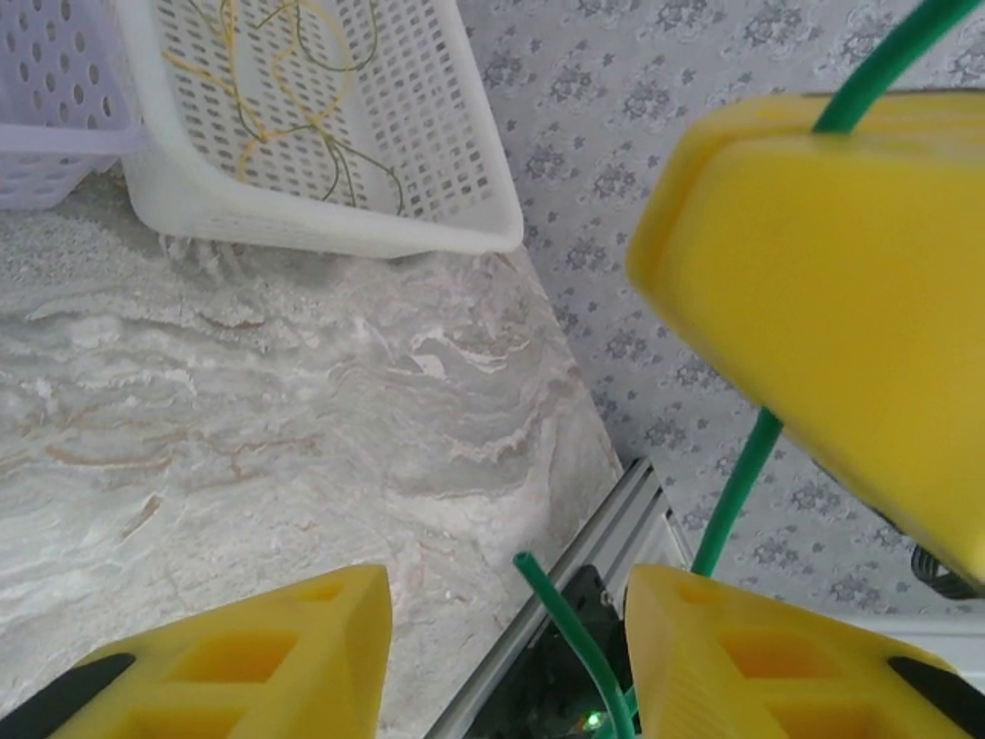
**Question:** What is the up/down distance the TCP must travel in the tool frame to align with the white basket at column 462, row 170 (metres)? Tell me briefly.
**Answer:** The white basket at column 462, row 170 is 0.012 metres up.

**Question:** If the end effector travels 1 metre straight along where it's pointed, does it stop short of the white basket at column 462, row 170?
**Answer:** No

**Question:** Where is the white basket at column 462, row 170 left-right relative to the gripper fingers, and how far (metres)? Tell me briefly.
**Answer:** Best guess: 0.034 metres to the left.

